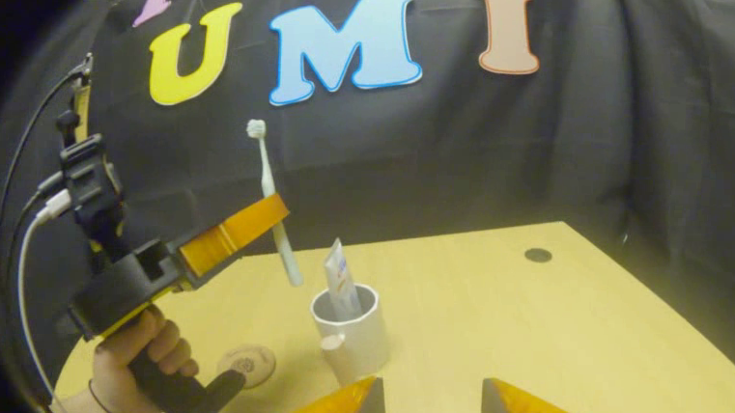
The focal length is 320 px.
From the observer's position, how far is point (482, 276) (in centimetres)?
46.2

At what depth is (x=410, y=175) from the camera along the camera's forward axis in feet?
2.251

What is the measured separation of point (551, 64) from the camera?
57.0 cm

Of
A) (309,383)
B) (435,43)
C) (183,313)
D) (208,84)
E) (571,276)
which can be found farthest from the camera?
(208,84)

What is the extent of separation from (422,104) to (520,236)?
0.383 metres

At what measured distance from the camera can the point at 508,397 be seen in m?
0.101

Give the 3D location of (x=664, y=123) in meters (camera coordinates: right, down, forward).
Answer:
(0.607, -0.241, 0.411)

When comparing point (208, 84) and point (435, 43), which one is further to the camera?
point (208, 84)

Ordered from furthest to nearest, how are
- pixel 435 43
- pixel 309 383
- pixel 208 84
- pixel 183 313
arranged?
1. pixel 208 84
2. pixel 435 43
3. pixel 183 313
4. pixel 309 383

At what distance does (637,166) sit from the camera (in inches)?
20.82

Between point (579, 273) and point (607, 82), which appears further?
point (607, 82)

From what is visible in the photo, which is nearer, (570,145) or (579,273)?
(579,273)

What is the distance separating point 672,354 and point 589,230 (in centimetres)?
53.2

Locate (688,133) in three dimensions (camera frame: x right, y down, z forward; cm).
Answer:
(61.8, -20.7, 35.4)

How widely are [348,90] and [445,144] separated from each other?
25.8 cm

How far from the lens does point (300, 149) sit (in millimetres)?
693

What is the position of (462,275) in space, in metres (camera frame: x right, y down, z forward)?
(0.152, 0.127, 0.476)

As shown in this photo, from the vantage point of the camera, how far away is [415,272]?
1.683 feet

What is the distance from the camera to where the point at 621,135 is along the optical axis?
0.540 metres

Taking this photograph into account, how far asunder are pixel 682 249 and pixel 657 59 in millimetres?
501

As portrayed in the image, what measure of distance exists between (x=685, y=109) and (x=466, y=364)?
69.7 cm

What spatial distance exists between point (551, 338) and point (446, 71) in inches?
24.07

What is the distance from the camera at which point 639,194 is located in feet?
1.743
